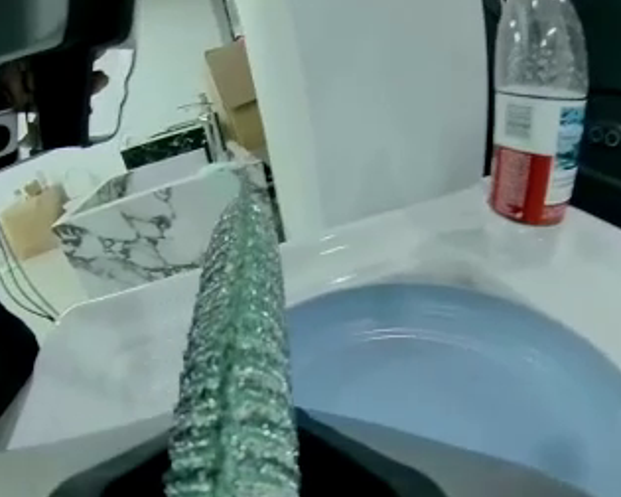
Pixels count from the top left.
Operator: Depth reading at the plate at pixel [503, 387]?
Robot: That's 16.0 centimetres.
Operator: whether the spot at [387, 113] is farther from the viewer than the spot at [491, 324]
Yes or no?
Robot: yes
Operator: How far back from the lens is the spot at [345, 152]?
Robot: About 31.0 centimetres.
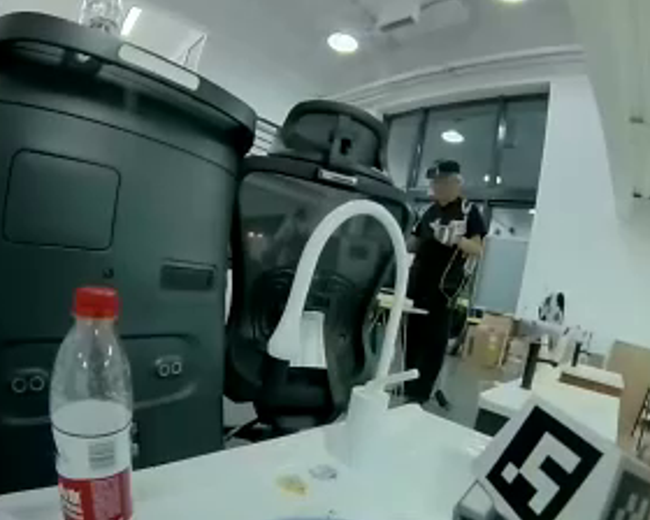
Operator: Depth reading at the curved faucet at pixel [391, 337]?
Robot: That's 48.7 centimetres.
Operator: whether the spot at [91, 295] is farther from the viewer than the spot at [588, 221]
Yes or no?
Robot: no
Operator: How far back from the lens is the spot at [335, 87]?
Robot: About 715.9 centimetres.
